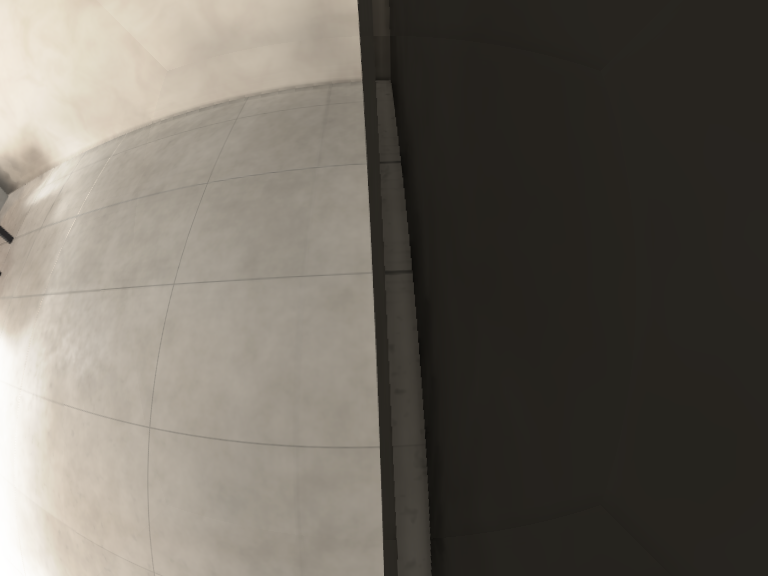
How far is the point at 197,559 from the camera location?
68.1cm

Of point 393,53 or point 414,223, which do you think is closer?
point 414,223

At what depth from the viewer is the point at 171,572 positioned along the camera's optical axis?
63.8 cm

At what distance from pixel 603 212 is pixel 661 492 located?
12.0 cm

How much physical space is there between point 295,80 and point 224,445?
2121 millimetres

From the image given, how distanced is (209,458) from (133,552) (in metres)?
0.611

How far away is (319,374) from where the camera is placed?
0.998m

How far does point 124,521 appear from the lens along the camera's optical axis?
0.706 m

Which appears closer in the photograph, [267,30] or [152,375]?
[152,375]

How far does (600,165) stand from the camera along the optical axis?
0.114 metres

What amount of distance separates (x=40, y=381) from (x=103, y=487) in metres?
0.769

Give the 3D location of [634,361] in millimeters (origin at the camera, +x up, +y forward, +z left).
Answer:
(-30, 100, -101)

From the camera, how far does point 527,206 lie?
19.9cm

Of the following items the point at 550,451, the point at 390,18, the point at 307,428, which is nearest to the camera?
the point at 550,451

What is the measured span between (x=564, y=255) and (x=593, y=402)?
0.080 meters

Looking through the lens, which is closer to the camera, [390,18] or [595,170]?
[595,170]

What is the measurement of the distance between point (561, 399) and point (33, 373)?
221.5 cm

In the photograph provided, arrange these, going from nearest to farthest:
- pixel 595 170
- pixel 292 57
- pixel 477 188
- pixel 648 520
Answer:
pixel 648 520 < pixel 595 170 < pixel 477 188 < pixel 292 57

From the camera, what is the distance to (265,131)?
5.296 ft

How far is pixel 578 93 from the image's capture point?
0.117 meters

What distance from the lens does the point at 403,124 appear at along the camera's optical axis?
114.3cm

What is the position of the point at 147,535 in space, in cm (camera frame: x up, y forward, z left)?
(-91.0, 69.6, 87.0)

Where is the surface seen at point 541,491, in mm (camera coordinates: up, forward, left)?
(-138, 169, -107)
